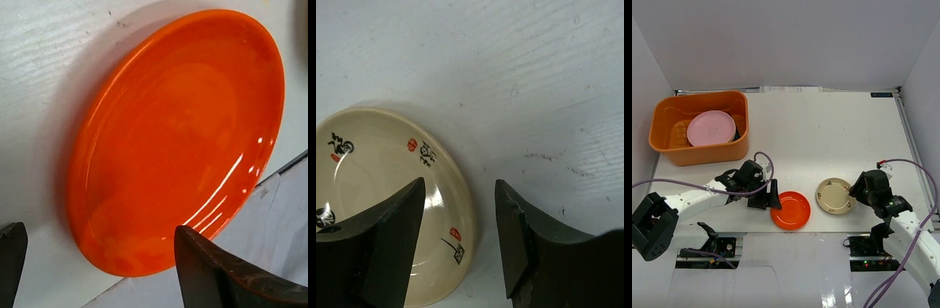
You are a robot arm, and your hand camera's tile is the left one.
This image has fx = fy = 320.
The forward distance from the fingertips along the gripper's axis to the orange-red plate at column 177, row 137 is 5.5 centimeters.
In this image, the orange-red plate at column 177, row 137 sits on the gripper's right.
